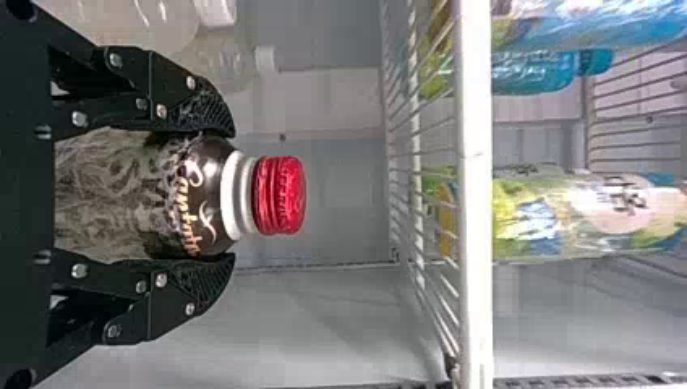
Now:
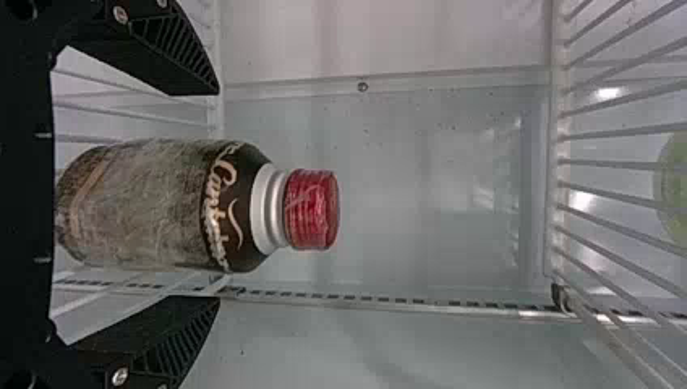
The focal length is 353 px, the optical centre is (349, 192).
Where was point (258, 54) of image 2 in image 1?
hidden
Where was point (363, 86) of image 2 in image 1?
[283, 138]
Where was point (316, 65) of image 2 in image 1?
[252, 126]
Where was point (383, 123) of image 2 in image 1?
hidden
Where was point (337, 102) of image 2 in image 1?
[266, 148]
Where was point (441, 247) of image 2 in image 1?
[333, 233]
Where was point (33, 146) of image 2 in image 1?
on the gripper
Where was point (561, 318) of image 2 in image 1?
[394, 265]
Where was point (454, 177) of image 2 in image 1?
[338, 191]
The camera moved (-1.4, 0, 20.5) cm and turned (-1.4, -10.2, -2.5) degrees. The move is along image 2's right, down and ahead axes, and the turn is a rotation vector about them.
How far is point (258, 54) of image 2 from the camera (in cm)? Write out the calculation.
Same point in image 1: hidden, so can't triangulate
Depth by eye ≈ 31.3 cm
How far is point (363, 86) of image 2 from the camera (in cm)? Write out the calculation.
Same point in image 1: (283, 138)
Lens distortion: small
With the camera's turn undone = (283, 138) rotated by (1.4, 10.2, 2.5) degrees = (349, 129)
Shift in y = 129 - 86 = 43 px
Pixels from centre = 129 - 192 = -63 px
Depth = (focal length × move down - pixels from centre × move ahead) / shift = (353 × 0 - (-63) × 20.5) / 43 = (0 - (-1291.5)) / 43 = 1291.5 / 43 = 30.0 cm
